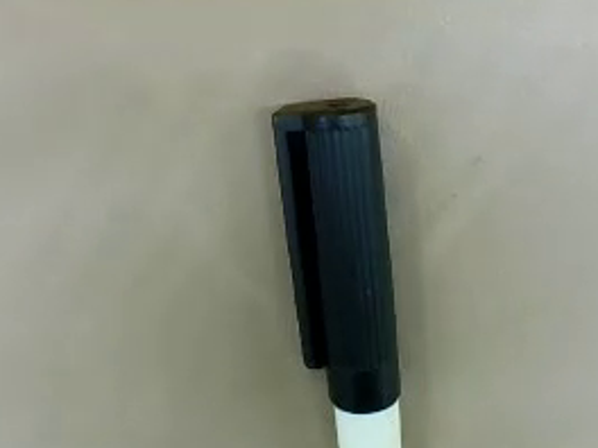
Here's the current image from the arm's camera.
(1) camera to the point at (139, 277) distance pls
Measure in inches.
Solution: Roughly 5.4 inches.
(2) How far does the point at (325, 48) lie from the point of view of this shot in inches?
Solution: Roughly 4.9 inches.
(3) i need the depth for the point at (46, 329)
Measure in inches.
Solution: Roughly 5.5 inches.
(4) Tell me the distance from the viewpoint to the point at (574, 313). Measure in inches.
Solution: Roughly 5.4 inches.
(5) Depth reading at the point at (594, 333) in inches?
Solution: Roughly 5.5 inches.
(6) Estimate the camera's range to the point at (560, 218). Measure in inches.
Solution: Roughly 5.2 inches.
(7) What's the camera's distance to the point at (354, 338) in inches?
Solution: Roughly 5.1 inches.
